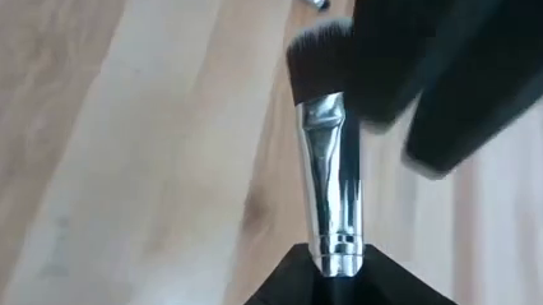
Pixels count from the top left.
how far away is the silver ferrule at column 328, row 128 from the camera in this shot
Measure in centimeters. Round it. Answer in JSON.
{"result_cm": 8}

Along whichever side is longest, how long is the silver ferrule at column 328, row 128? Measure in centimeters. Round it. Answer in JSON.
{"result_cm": 4}

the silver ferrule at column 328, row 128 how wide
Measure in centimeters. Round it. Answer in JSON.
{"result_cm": 1}

